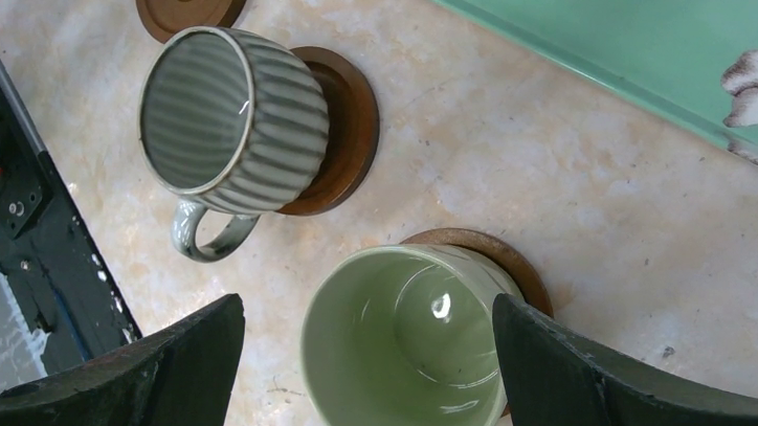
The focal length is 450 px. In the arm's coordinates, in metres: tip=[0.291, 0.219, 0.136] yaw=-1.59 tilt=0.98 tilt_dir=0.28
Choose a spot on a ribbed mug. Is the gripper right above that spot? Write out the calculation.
Ribbed mug: pixel (233, 117)
Going straight down, the gripper lands at: (453, 287)
Offset right in the picture ≈ -0.139 m
Offset up in the picture ≈ 0.108 m
Picture right, in the arm's axes = (cos(yaw), sin(yaw)) = (cos(-1.59), sin(-1.59)) = (-0.019, -1.000)
Picture up, in the arm's axes = (-sin(yaw), cos(yaw)) = (1.000, -0.019)
Move = offset right · picture right + offset up · picture up = -0.139 · (-0.019, -1.000) + 0.108 · (1.000, -0.019) = (0.111, 0.137) m
Target = tip + move = (0.291, 0.219) + (0.111, 0.137) = (0.402, 0.356) m
Distance to move = √(0.111² + 0.137²) = 0.176 m
Lined up (within 0.02 m)? 0.176 ≥ 0.02, so no
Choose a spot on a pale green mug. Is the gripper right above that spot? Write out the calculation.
Pale green mug: pixel (402, 365)
Going straight down, the gripper lands at: (453, 287)
Offset right in the picture ≈ -0.025 m
Offset up in the picture ≈ -0.042 m
Picture right, in the arm's axes = (cos(yaw), sin(yaw)) = (cos(-1.59), sin(-1.59)) = (-0.019, -1.000)
Picture up, in the arm's axes = (-sin(yaw), cos(yaw)) = (1.000, -0.019)
Move = offset right · picture right + offset up · picture up = -0.025 · (-0.019, -1.000) + (-0.042) · (1.000, -0.019) = (-0.042, 0.026) m
Target = tip + move = (0.291, 0.219) + (-0.042, 0.026) = (0.249, 0.245) m
Distance to move = √((-0.042)² + 0.026²) = 0.049 m
Lined up (within 0.02 m)? 0.049 ≥ 0.02, so no
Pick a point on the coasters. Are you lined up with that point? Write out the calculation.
Coasters: pixel (350, 125)
Going straight down, the gripper lands at: (453, 287)
Offset right in the picture ≈ -0.063 m
Offset up in the picture ≈ 0.099 m
Picture right, in the arm's axes = (cos(yaw), sin(yaw)) = (cos(-1.59), sin(-1.59)) = (-0.019, -1.000)
Picture up, in the arm's axes = (-sin(yaw), cos(yaw)) = (1.000, -0.019)
Move = offset right · picture right + offset up · picture up = -0.063 · (-0.019, -1.000) + 0.099 · (1.000, -0.019) = (0.100, 0.061) m
Target = tip + move = (0.291, 0.219) + (0.100, 0.061) = (0.391, 0.280) m
Distance to move = √(0.100² + 0.061²) = 0.117 m
Lined up (within 0.02 m)? 0.117 ≥ 0.02, so no
